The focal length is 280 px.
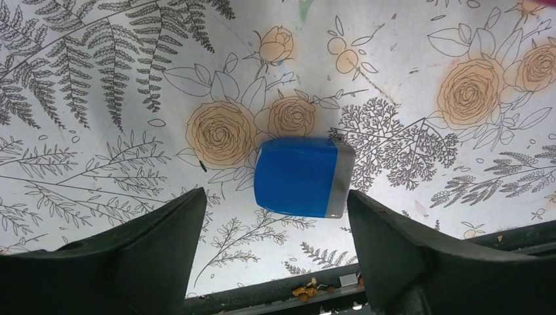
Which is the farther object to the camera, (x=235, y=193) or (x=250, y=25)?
(x=235, y=193)

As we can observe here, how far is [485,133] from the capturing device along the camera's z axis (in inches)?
6.85

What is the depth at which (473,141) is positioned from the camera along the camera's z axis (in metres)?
0.175

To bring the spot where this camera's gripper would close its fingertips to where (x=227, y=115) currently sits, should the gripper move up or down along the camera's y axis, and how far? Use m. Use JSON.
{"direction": "up", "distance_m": 0.044}

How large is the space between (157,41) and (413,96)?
14.2 cm

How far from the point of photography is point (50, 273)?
51 mm

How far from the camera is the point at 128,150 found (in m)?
0.160

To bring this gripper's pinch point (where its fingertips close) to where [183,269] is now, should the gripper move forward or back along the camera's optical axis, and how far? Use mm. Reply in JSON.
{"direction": "back", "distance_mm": 30}

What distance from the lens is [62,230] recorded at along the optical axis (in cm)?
17.6

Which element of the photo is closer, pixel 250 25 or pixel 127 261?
pixel 127 261

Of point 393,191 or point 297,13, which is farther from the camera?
point 393,191

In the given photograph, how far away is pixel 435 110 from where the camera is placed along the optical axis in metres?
0.166

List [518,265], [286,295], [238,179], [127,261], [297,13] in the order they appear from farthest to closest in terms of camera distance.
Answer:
[286,295], [238,179], [297,13], [127,261], [518,265]

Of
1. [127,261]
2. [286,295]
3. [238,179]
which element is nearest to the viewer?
[127,261]

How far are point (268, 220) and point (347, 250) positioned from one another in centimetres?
6.2

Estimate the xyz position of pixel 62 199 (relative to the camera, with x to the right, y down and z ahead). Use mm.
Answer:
(-130, 23, 168)

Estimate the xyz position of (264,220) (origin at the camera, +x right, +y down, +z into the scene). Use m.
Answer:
(-0.010, 0.039, 0.185)

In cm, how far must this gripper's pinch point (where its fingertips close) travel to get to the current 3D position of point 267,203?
0.9

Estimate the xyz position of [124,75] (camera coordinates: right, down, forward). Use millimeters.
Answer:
(-80, -44, 145)

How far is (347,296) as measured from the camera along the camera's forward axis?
227 millimetres

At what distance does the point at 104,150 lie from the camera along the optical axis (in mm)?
159

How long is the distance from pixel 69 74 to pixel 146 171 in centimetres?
6.3

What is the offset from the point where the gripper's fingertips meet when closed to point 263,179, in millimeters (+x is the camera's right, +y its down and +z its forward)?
(-6, -9, 1)

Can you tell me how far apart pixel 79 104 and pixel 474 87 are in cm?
22.1

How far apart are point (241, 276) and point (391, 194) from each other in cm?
11.8

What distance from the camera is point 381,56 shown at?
15.2 centimetres

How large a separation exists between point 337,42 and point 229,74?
0.060 m
